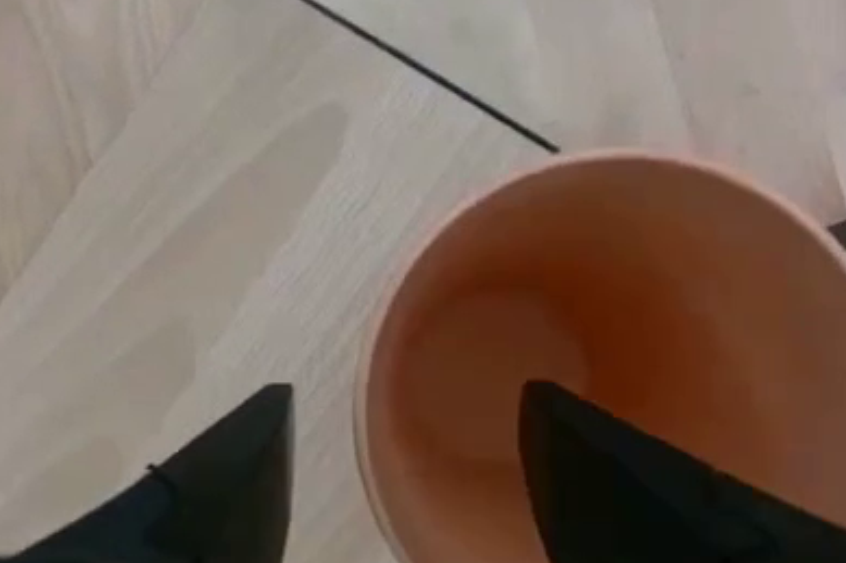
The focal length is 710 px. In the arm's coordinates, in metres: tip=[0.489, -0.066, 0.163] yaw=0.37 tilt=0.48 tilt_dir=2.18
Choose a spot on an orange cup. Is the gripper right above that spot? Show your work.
Orange cup: pixel (631, 279)
Spot straight below the gripper: (414, 392)
Offset right in the picture ≈ 0.045 m
Offset up in the picture ≈ 0.024 m
Picture right, in the arm's axes = (cos(yaw), sin(yaw)) = (cos(0.37), sin(0.37)) = (0.932, 0.362)
Picture up, in the arm's axes = (-sin(yaw), cos(yaw)) = (-0.362, 0.932)
Move = offset right × picture right + offset up × picture up = 0.045 × (0.932, 0.362) + 0.024 × (-0.362, 0.932) = (0.033, 0.039) m
Goal = tip + move = (0.489, -0.066) + (0.033, 0.039) = (0.522, -0.027) m
Length of the move = √(0.033² + 0.039²) = 0.051 m
Lined up (within 0.02 m)? 0.051 ≥ 0.02, so no
